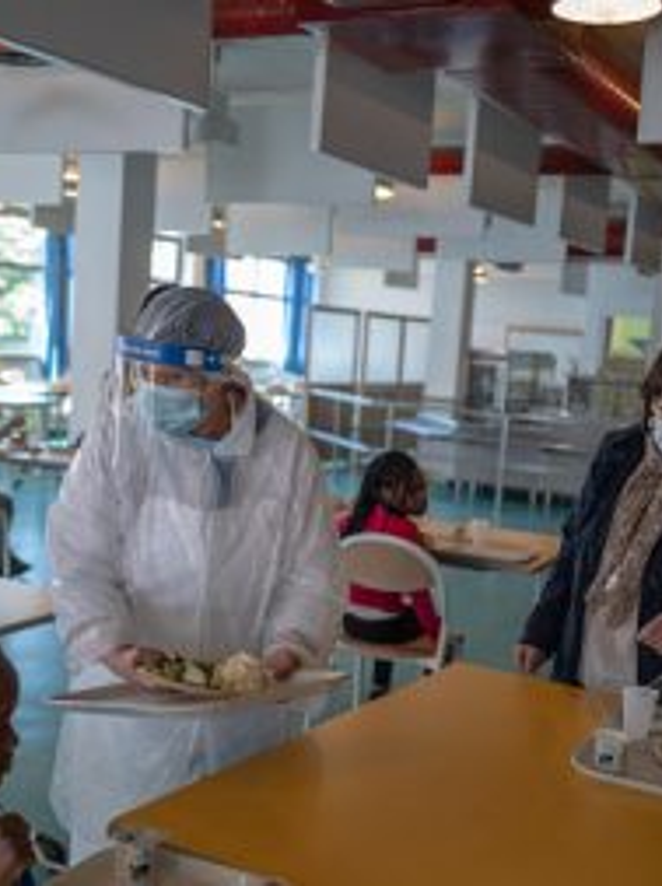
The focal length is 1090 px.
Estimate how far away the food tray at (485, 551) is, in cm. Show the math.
Endpoints: (427, 549), (529, 559)
True size ≈ 37.8 cm
Size in pixels = sqrt((529 - 427)^2 + (559 - 549)^2) = 102 px
Distance from the camera = focal length * true size / size in pixels = 1090 * 37.8 / 102 = 403.9 cm
